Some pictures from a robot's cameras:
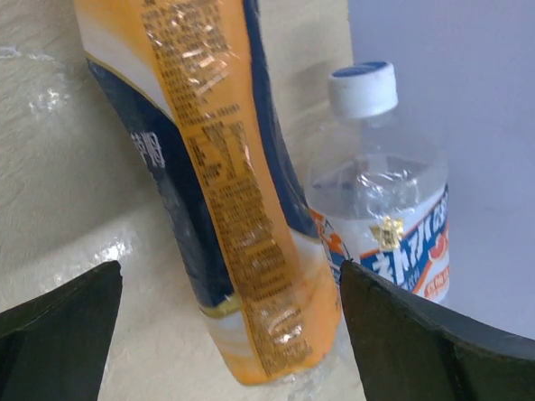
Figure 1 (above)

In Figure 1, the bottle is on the right.
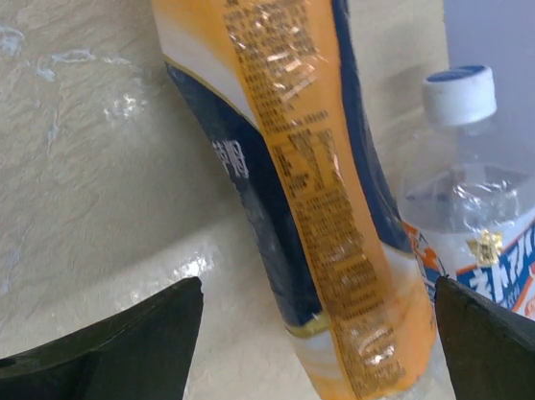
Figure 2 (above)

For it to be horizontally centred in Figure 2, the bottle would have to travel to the left.
